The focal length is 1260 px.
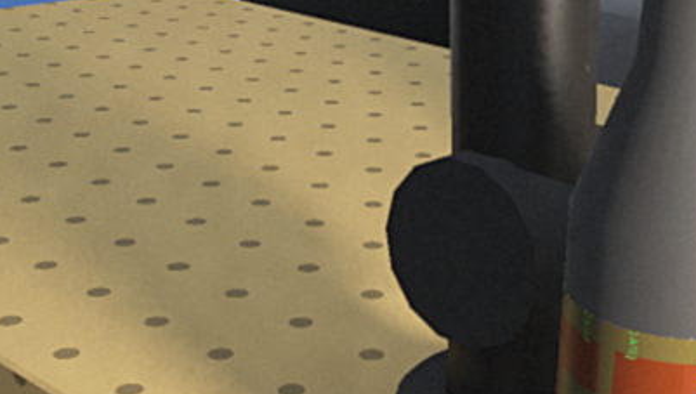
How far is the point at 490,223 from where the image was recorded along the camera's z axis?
38.9 cm

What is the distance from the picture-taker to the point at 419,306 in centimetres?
41.9

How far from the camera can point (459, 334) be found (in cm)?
40.9

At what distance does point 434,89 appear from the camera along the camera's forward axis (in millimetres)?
983

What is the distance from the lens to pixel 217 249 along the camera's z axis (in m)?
0.662

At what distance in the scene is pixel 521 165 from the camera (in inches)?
15.47
